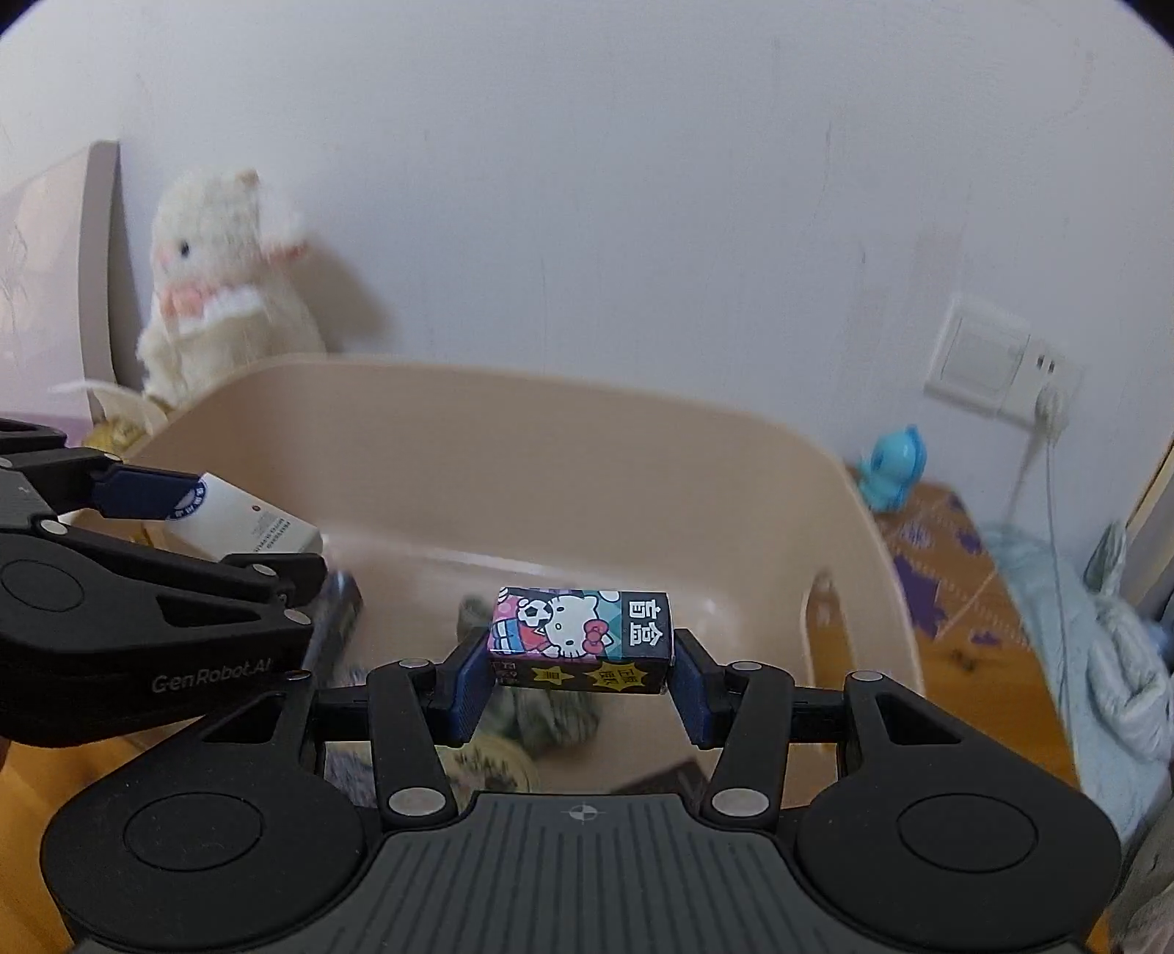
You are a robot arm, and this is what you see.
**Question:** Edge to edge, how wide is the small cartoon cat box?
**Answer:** Approx. 25 mm.

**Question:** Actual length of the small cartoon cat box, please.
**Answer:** Approx. 45 mm.

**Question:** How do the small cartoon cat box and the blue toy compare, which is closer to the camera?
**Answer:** The small cartoon cat box.

